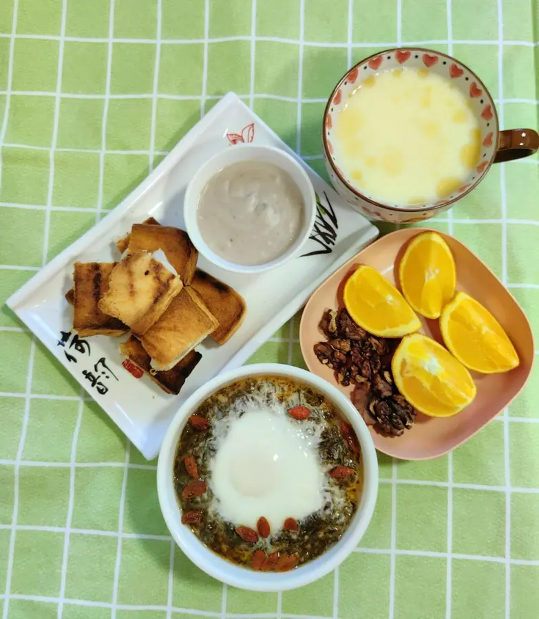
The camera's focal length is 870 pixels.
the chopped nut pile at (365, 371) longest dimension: 100 millimetres.
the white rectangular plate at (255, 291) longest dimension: 221 millimetres.
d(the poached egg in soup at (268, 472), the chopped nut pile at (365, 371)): 102 millimetres.
